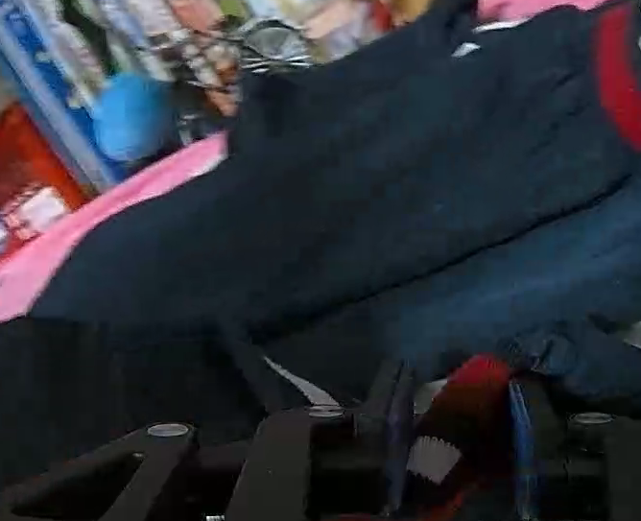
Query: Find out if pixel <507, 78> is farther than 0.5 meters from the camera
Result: No
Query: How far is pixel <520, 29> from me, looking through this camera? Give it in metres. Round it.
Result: Its depth is about 0.30 meters.
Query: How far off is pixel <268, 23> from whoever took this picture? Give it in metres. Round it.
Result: Its depth is about 0.59 meters.
